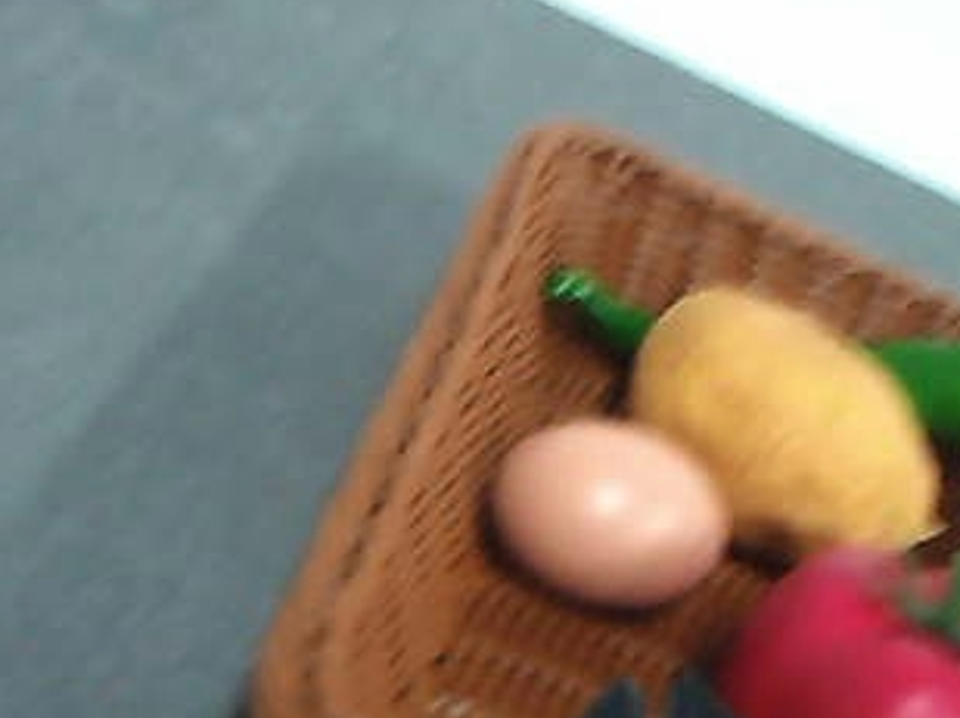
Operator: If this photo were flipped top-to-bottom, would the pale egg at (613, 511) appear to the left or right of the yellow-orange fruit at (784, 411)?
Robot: Left.
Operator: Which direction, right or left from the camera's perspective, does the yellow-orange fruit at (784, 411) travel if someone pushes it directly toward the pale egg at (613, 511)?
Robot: Left.
